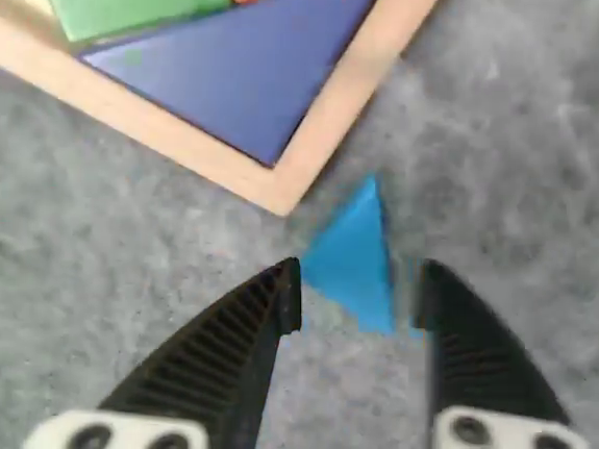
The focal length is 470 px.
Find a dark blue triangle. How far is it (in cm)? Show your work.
Pixel: (243, 71)
Endpoints: (233, 9), (276, 159)
Span in the image = √((276 - 233)² + (159 - 9)²) = 156 px
Actual span ≈ 3.4 cm
Depth = focal length × actual span / span in the image = 470 × 3.4 / 156 = 10.2 cm
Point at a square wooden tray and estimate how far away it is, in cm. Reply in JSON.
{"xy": [29, 47], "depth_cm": 10.2}
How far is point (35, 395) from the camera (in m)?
0.158
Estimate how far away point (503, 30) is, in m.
0.108
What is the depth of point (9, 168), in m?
0.124
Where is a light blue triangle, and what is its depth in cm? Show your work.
Pixel: (344, 264)
Endpoints: (301, 265), (386, 254)
Span in the image = √((386 - 301)² + (265 - 254)²) = 86 px
Actual span ≈ 2.3 cm
Depth = focal length × actual span / span in the image = 470 × 2.3 / 86 = 12.6 cm
